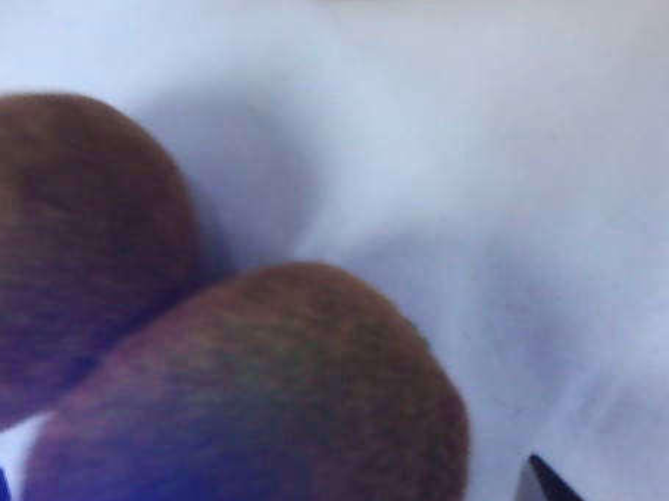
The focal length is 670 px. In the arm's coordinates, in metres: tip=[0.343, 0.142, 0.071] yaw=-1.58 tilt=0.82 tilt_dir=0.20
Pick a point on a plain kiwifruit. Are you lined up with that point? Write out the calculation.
Plain kiwifruit: at (259, 432)
Spot straight below the gripper: (263, 468)
Gap right in the image ≈ 0.001 m
Gap up in the image ≈ 0.005 m
Image right, in the arm's axes = (cos(yaw), sin(yaw)) = (cos(-1.58), sin(-1.58)) = (-0.009, -1.000)
Image up, in the arm's axes = (-sin(yaw), cos(yaw)) = (1.000, -0.009)
Move = gap right × image right + gap up × image up = 0.001 × (-0.009, -1.000) + 0.005 × (1.000, -0.009) = (0.005, -0.001) m
Goal = tip + move = (0.343, 0.142) + (0.005, -0.001) = (0.348, 0.141) m
Distance to move = √(0.005² + (-0.001)²) = 0.005 m
Lined up (within 0.02 m)? 0.005 < 0.02, so yes
